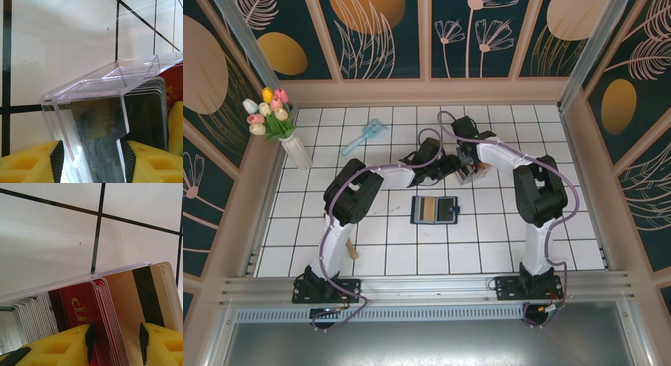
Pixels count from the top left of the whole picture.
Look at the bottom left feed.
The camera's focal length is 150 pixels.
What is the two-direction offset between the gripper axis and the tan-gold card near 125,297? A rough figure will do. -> 1 cm to the right, 2 cm up
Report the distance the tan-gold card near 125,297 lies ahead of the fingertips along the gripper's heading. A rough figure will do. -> 1 cm
